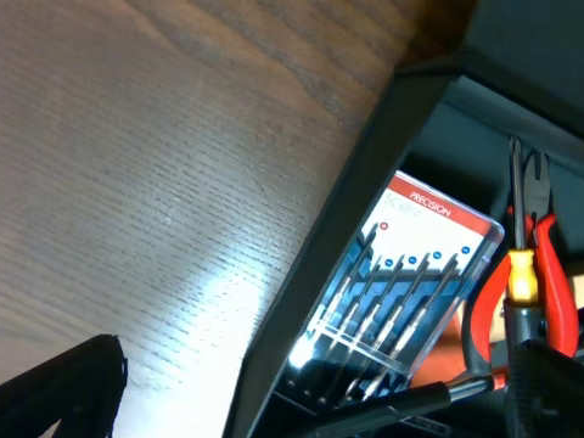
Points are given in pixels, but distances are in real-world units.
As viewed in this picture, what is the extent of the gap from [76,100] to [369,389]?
20.0 cm

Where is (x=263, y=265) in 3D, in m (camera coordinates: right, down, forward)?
(-0.015, 0.025, 0.211)

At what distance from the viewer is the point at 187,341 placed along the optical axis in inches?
9.03

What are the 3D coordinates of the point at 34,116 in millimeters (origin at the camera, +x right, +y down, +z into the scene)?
(-121, -48, 193)

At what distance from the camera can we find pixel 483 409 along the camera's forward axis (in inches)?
8.96

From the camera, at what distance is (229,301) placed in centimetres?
21.9

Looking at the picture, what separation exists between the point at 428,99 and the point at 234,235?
0.408 ft

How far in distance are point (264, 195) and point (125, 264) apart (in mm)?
84

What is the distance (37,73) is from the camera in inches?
7.34

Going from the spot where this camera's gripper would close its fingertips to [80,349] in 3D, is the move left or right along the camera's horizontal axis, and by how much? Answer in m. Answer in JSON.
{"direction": "left", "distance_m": 0.050}

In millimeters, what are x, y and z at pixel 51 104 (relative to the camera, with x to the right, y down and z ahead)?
(-111, -54, 191)

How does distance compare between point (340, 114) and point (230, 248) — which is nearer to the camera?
point (340, 114)

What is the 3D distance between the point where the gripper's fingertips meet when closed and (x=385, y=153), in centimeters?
7.1

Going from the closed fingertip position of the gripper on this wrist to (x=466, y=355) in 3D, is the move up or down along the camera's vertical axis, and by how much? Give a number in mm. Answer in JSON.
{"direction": "down", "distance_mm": 32}

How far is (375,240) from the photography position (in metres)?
0.181

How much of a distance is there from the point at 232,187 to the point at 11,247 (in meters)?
0.123

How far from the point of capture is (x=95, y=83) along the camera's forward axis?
0.186 metres

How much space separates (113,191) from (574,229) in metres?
0.233

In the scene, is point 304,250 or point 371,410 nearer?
point 371,410

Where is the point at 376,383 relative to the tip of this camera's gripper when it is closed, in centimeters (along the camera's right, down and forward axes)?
(3.7, 5.0, 10.3)

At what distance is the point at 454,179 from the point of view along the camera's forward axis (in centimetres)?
18.6

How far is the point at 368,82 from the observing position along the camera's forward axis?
17.8 centimetres

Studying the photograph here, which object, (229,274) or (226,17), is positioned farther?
(229,274)

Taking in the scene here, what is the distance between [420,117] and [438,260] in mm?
89

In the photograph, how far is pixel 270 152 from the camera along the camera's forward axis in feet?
0.629
